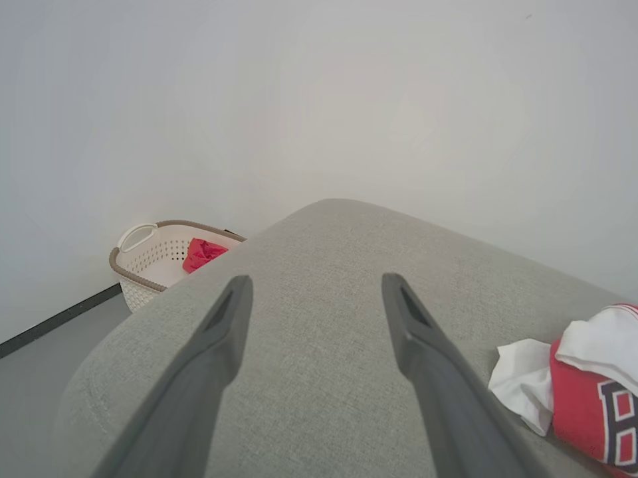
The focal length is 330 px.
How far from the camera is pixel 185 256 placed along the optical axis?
2.665ft

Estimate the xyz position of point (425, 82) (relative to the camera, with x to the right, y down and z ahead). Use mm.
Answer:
(210, -310, 652)

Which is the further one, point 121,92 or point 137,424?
point 121,92

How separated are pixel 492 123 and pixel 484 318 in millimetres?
456

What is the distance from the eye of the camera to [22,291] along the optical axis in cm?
56.4

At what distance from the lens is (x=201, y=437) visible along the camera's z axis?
0.066 m

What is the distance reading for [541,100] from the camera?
22.76 inches

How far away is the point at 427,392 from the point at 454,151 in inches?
27.16

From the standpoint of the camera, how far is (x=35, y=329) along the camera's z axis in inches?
23.71

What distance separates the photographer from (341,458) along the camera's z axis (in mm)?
206

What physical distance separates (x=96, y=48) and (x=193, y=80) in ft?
0.710

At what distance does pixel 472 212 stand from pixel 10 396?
916mm

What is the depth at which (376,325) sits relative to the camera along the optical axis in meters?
0.301

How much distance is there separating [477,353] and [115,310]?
2.379 feet

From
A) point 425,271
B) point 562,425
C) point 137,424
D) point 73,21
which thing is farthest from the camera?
point 73,21

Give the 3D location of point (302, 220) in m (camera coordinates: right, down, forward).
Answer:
(-0.024, -0.027, 0.487)

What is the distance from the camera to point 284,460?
0.665ft

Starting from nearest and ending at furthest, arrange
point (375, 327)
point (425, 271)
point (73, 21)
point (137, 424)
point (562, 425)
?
point (137, 424) → point (562, 425) → point (375, 327) → point (425, 271) → point (73, 21)

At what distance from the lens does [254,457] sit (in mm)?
202

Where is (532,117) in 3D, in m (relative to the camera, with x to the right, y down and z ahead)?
(0.392, -0.224, 0.593)

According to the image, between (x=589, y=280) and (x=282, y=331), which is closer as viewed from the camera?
(x=282, y=331)

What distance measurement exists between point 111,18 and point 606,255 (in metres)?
1.006

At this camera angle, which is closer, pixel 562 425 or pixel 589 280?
pixel 562 425
